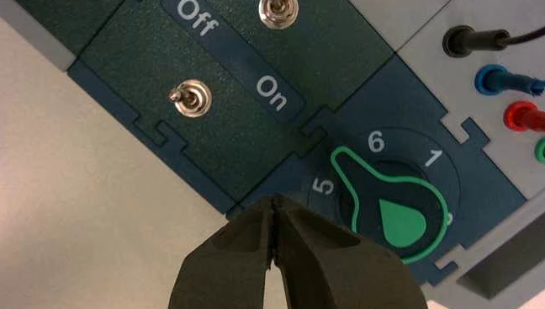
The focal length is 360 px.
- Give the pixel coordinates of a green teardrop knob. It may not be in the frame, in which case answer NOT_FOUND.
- 394,213
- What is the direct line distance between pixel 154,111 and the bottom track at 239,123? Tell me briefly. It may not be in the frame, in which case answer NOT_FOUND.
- NOT_FOUND
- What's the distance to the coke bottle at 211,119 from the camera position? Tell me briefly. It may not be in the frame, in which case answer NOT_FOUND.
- NOT_FOUND
